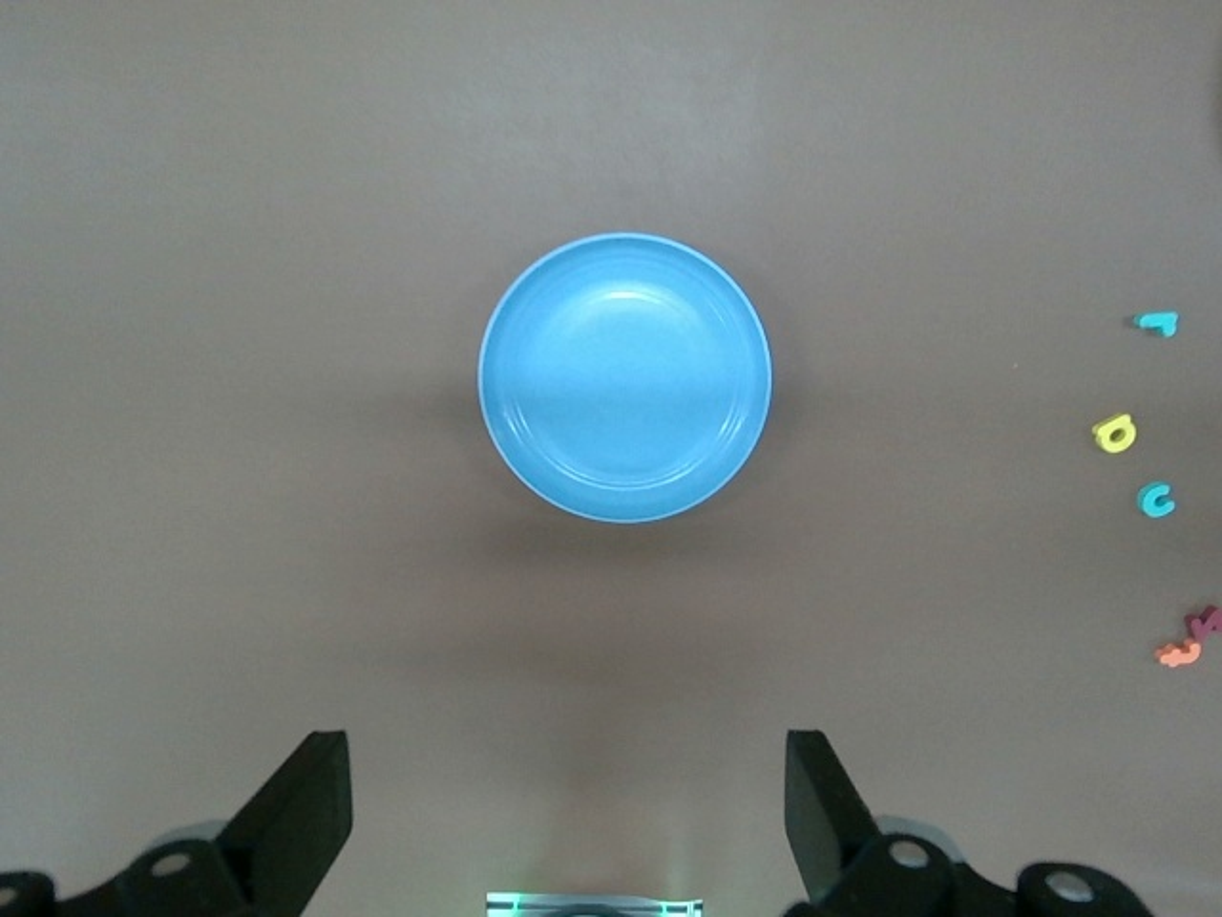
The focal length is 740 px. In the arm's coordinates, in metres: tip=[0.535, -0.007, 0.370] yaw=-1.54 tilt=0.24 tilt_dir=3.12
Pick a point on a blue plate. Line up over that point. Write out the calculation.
Blue plate: at (627, 375)
Going straight down, the gripper lands at: (608, 384)
Gap right in the image ≈ 0.013 m
Gap up in the image ≈ 0.006 m
Image right, in the arm's axes = (cos(yaw), sin(yaw)) = (cos(-1.54), sin(-1.54)) = (0.031, -1.000)
Image up, in the arm's axes = (-sin(yaw), cos(yaw)) = (1.000, 0.031)
Move = gap right × image right + gap up × image up = 0.013 × (0.031, -1.000) + 0.006 × (1.000, 0.031) = (0.006, -0.013) m
Goal = tip + move = (0.535, -0.007) + (0.006, -0.013) = (0.541, -0.020) m
Length of the move = √(0.006² + (-0.013)²) = 0.014 m
Lined up before moving (within 0.02 m)? 0.014 < 0.02, so yes
